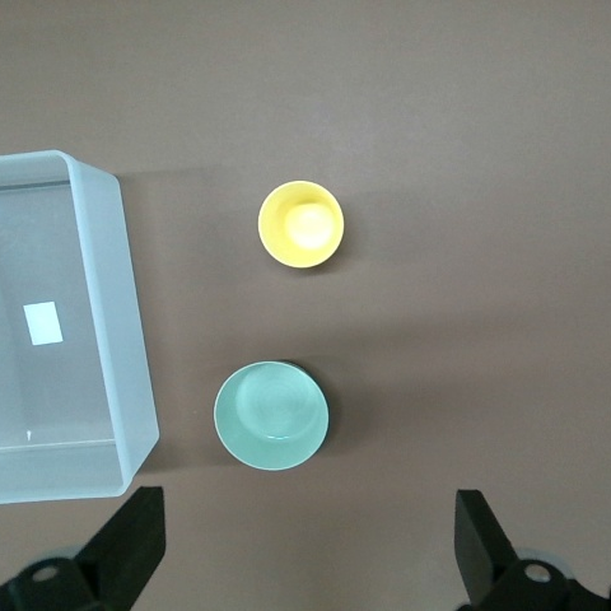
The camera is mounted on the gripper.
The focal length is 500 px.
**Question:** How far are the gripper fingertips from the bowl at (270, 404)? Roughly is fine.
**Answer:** Something like 40 cm.

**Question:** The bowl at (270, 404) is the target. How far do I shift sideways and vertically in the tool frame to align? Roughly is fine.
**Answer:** It's 7 cm to the left and 8 cm down in the gripper's frame.

